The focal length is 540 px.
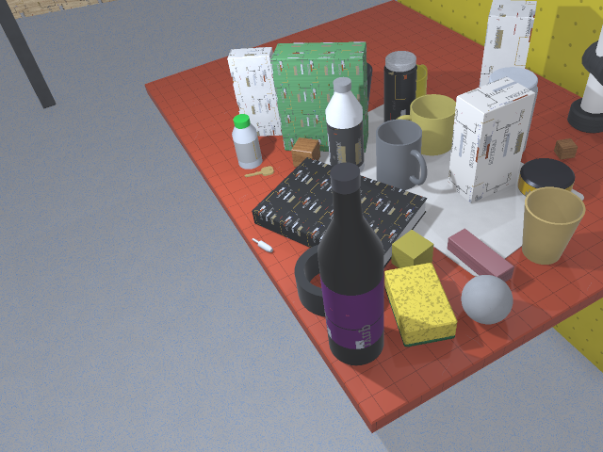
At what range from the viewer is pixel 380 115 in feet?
3.729

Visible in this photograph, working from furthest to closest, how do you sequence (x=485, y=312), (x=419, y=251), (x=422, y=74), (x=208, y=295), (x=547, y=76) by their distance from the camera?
(x=208, y=295) → (x=547, y=76) → (x=422, y=74) → (x=419, y=251) → (x=485, y=312)

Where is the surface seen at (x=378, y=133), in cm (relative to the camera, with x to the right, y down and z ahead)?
(13.3, -16.0, 93.6)

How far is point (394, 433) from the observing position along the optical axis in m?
1.367

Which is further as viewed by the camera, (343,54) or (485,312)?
(343,54)

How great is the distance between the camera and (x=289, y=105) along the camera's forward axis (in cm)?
100.7

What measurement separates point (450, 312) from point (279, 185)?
1.257 feet

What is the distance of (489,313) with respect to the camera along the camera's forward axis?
70.7cm

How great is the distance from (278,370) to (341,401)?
202 millimetres

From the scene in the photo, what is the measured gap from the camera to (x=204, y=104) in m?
1.250

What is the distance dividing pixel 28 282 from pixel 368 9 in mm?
1442

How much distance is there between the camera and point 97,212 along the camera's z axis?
2.121 metres

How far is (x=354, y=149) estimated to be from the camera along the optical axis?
0.963 m

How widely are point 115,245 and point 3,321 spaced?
434 millimetres

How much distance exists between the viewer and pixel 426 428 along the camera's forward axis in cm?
136.7

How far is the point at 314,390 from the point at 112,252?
92.5 cm

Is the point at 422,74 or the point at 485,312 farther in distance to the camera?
the point at 422,74

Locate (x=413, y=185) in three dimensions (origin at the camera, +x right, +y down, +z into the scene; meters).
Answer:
(0.198, -0.071, 0.962)

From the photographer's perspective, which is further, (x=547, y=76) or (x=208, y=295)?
(x=208, y=295)

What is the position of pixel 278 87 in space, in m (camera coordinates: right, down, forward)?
(-0.042, -0.252, 0.983)

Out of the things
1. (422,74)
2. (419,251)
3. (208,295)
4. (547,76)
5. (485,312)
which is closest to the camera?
(485,312)

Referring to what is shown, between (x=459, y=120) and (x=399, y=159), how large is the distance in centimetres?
11.5

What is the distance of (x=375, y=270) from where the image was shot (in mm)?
605
